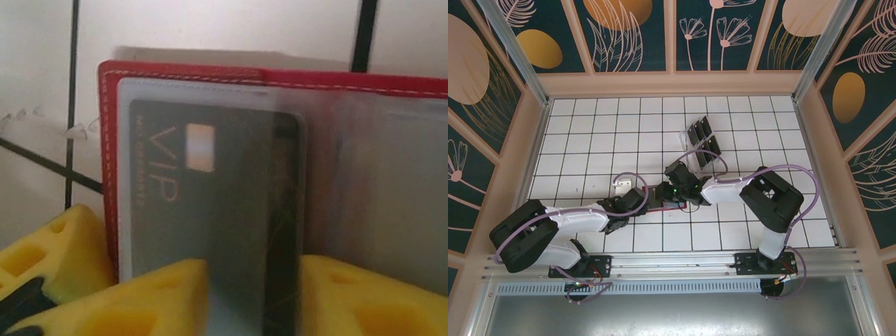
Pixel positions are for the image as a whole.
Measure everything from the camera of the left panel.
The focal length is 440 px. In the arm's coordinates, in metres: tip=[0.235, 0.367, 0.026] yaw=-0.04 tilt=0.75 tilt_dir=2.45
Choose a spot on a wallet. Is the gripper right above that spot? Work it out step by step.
Wallet: at (222, 73)
Where the gripper would land: (276, 266)
Gap right in the picture ≈ -0.015 m
Gap up in the picture ≈ 0.044 m
Picture right, in the arm's axes = (cos(yaw), sin(yaw)) = (cos(-0.04), sin(-0.04)) = (0.999, -0.040)
Picture up, in the arm's axes = (-sin(yaw), cos(yaw)) = (0.040, 0.999)
Move = gap right × picture right + gap up × picture up = -0.015 × (0.999, -0.040) + 0.044 × (0.040, 0.999) = (-0.013, 0.045) m
Target = tip + move = (0.235, 0.367) + (-0.013, 0.045) = (0.222, 0.412) m
Length of the move = √((-0.013)² + 0.045²) = 0.047 m
Lined up (within 0.02 m)? 0.047 ≥ 0.02, so no
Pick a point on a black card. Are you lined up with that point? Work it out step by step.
Black card: at (222, 203)
Where the gripper would land: (276, 266)
Gap right in the picture ≈ -0.014 m
Gap up in the picture ≈ 0.013 m
Picture right, in the arm's axes = (cos(yaw), sin(yaw)) = (cos(-0.04), sin(-0.04)) = (0.999, -0.040)
Picture up, in the arm's axes = (-sin(yaw), cos(yaw)) = (0.040, 0.999)
Move = gap right × picture right + gap up × picture up = -0.014 × (0.999, -0.040) + 0.013 × (0.040, 0.999) = (-0.013, 0.014) m
Target = tip + move = (0.235, 0.367) + (-0.013, 0.014) = (0.222, 0.381) m
Length of the move = √((-0.013)² + 0.014²) = 0.019 m
Lined up (within 0.02 m)? 0.019 < 0.02, so yes
